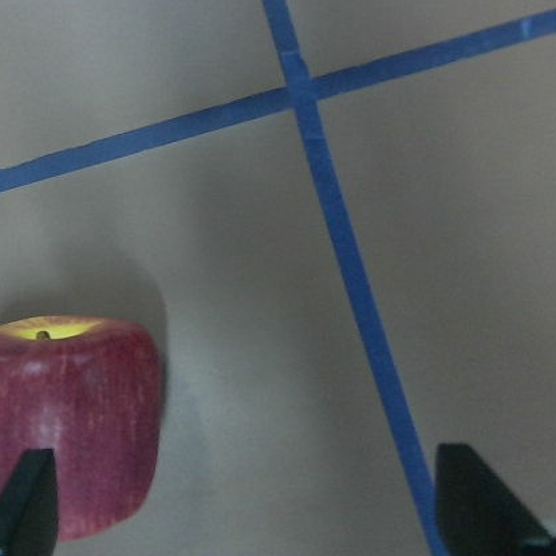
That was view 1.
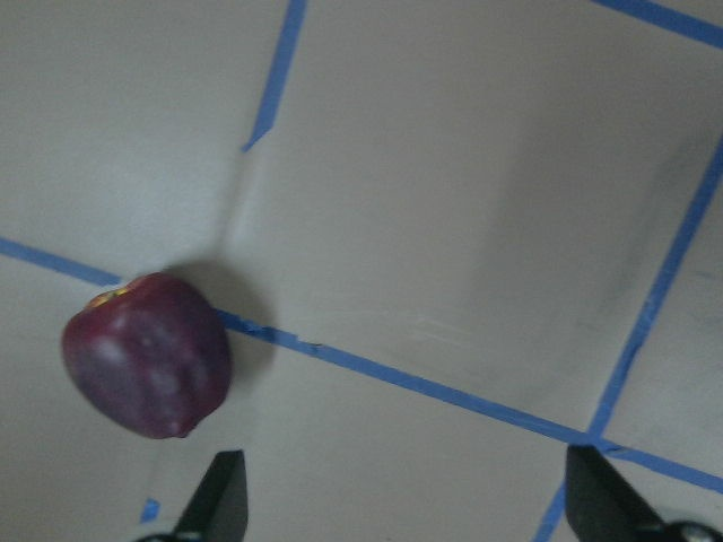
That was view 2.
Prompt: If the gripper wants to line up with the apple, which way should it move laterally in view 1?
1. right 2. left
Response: 2.

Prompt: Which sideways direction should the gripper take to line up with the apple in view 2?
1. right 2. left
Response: 2.

